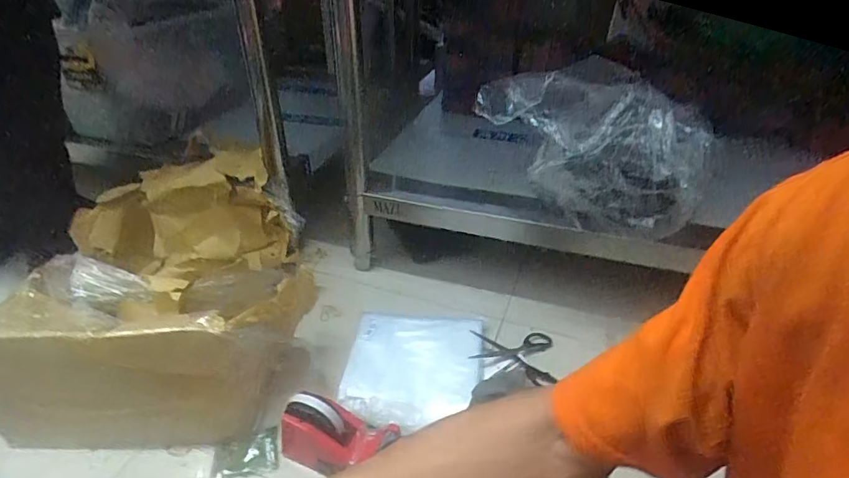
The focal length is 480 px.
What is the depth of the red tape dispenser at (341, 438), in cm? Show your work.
Endpoints: (289, 399), (396, 440)
True size ≈ 14.5 cm
Size in pixels = √((396 - 289)² + (440 - 399)²) = 115 px
Depth = focal length · true size / size in pixels = 480 · 14.5 / 115 = 60.5 cm
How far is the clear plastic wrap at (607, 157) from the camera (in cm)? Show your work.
Endpoints: (482, 85), (693, 216)
True size ≈ 34.8 cm
Size in pixels = √((693 - 482)² + (216 - 85)²) = 248 px
Depth = focal length · true size / size in pixels = 480 · 34.8 / 248 = 67.4 cm
